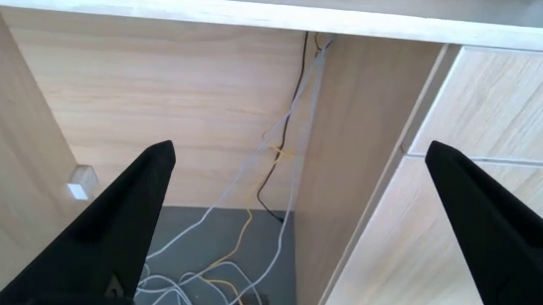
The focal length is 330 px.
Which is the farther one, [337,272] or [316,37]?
[316,37]

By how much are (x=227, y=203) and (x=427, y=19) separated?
101.1cm

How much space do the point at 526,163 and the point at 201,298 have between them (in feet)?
3.005

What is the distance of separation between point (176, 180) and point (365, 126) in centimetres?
79.7

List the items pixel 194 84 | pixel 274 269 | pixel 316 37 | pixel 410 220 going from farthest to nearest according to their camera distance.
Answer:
pixel 274 269, pixel 194 84, pixel 316 37, pixel 410 220

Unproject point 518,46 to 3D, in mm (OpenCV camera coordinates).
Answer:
(208, -90, 279)

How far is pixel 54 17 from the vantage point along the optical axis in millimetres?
746

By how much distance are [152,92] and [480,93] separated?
0.761 metres

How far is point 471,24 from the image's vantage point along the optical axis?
0.869 feet

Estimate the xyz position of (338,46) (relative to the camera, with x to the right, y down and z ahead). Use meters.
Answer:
(0.134, -0.209, 0.665)

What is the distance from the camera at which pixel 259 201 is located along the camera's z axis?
1186 mm

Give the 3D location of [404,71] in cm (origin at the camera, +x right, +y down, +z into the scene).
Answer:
(14.9, -9.0, 37.1)

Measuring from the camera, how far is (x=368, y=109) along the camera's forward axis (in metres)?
0.480

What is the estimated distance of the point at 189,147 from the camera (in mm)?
1009

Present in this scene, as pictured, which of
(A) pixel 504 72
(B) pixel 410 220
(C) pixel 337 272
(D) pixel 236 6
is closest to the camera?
(D) pixel 236 6

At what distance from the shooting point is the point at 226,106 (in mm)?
896

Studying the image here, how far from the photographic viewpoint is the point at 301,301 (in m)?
0.933

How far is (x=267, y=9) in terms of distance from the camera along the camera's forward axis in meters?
0.268

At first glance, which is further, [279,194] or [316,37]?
[279,194]

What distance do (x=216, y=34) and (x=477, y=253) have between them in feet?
2.449

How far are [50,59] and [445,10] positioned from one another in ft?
2.837

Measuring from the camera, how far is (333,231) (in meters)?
0.638

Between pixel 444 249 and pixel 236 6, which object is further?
pixel 444 249
